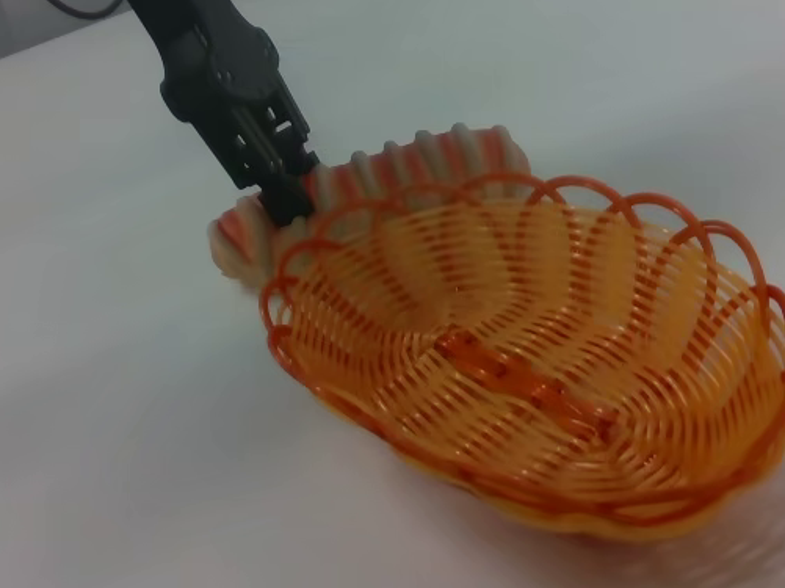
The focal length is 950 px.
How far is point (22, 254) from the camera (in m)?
0.518
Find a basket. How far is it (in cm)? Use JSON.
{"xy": [538, 364], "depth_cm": 33.8}
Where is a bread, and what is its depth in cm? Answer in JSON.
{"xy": [414, 160], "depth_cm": 42.2}
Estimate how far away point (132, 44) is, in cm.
79.7
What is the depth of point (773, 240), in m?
0.385
